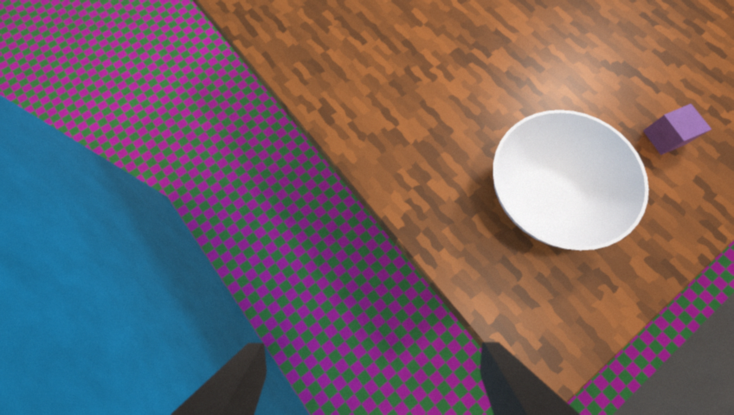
What's the distance from my viewpoint to the cube near x=676, y=129? Measure in mm. Number only.
=> 403
What's the camera's distance to pixel x=418, y=347? Measure in mm. Number only.
=> 986
Distance between pixel x=336, y=143 and pixel x=55, y=1 please
Measure in mm. Number only.
=> 1617
From the camera, how far is the bowl near x=569, y=180? Measure in mm. Number only.
=> 422
the camera and pixel x=659, y=141 less than 700 millimetres apart?
=> yep
Is pixel x=222, y=265 set back farther from the camera than pixel x=16, y=71?
=> nope
